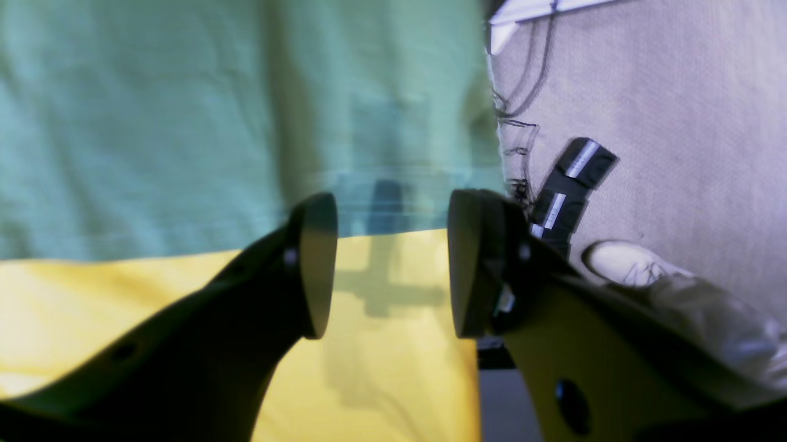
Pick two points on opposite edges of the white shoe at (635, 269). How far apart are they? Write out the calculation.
True size: about 11.9 cm
Edges: (628, 287), (645, 248)
Size in pixels = sqrt((645 - 628)^2 + (287 - 248)^2) = 43 px
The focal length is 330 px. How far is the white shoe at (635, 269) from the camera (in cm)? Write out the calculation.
Depth = focal length * true size / size in pixels = 330 * 11.9 / 43 = 91.3 cm
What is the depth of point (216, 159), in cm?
17.2
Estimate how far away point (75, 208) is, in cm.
18.0
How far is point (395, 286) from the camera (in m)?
0.194
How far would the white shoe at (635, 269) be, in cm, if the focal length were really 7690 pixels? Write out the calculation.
Depth = focal length * true size / size in pixels = 7690 * 11.9 / 43 = 2128.2 cm
